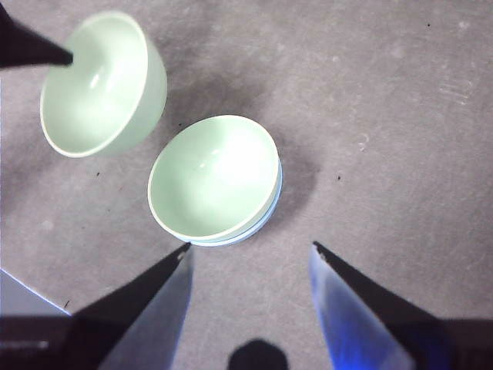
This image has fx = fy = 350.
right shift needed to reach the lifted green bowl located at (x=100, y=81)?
no

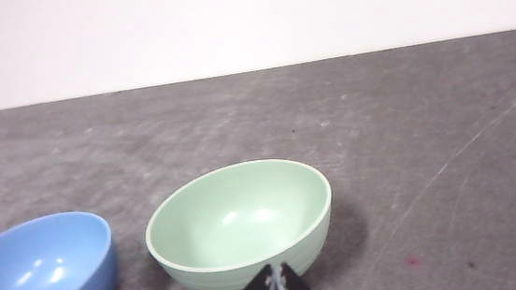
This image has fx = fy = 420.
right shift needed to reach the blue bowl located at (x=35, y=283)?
no

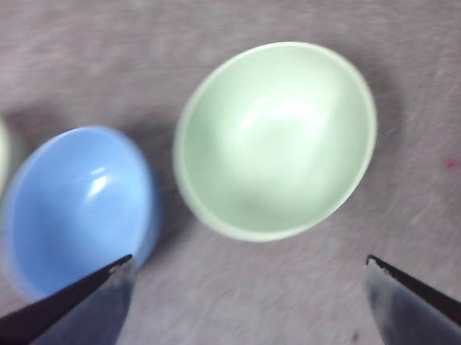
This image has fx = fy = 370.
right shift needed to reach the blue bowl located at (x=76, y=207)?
no

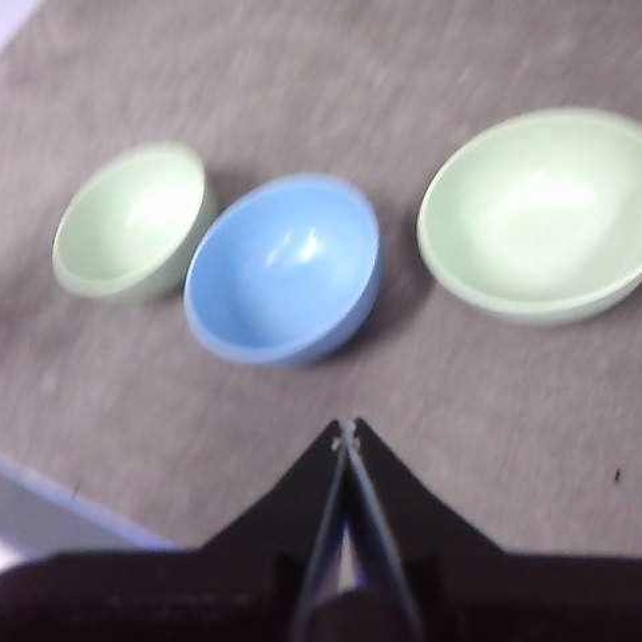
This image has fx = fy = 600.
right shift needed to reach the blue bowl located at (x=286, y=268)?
no

